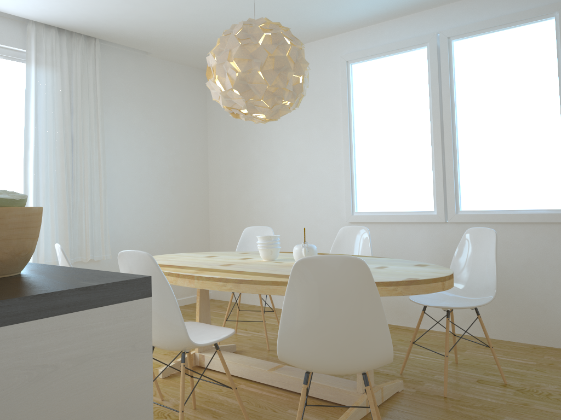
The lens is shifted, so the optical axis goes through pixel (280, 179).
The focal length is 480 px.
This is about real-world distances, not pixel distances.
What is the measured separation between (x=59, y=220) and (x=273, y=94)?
2.49 m

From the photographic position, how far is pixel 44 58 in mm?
4197

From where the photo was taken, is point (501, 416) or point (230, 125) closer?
point (501, 416)

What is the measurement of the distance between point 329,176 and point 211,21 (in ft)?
5.89

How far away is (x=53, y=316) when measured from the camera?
0.79 meters

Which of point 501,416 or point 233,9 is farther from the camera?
point 233,9

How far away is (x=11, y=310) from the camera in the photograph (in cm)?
74

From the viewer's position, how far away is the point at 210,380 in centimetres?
302

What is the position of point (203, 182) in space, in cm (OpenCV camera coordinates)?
(-90, 3, 567)

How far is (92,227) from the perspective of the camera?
4.47 meters

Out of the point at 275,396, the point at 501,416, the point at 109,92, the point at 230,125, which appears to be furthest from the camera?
the point at 230,125

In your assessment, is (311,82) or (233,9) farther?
(311,82)

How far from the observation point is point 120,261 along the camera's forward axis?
219cm

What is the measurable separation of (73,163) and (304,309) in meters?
3.31

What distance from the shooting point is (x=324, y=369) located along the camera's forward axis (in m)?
1.79

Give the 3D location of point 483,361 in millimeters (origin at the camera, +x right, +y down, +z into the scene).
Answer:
(1352, 1213, 3229)

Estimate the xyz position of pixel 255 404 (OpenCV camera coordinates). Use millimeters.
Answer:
(-135, 1223, 2632)

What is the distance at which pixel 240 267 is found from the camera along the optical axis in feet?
9.10

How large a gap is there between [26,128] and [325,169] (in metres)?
2.69

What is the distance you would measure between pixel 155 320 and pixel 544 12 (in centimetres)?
338

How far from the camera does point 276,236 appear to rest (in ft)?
10.1

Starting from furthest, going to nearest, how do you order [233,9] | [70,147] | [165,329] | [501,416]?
[70,147] → [233,9] → [501,416] → [165,329]

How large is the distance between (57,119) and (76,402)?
3912mm
